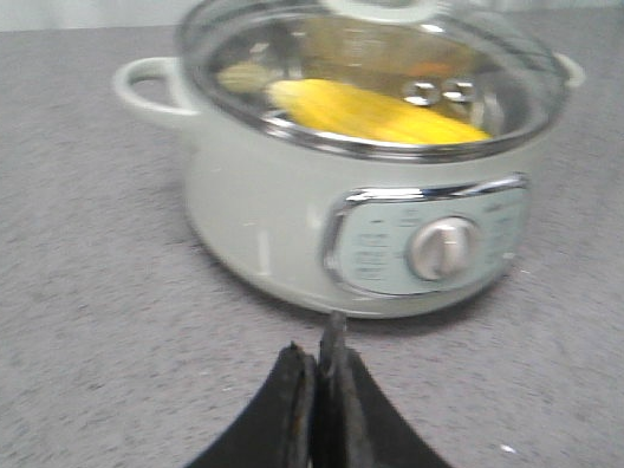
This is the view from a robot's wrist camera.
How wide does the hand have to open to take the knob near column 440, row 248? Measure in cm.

The knob near column 440, row 248 is roughly 4.0 cm across.

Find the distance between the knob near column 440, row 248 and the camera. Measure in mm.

The knob near column 440, row 248 lies at roughly 305 mm from the camera.

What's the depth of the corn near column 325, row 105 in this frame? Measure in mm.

The distance from the camera to the corn near column 325, row 105 is 415 mm.

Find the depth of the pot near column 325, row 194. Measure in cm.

The estimated depth of the pot near column 325, row 194 from the camera is 29.5 cm.

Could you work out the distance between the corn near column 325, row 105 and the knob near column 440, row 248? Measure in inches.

As the crow flies, the corn near column 325, row 105 to the knob near column 440, row 248 is 6.4 in.

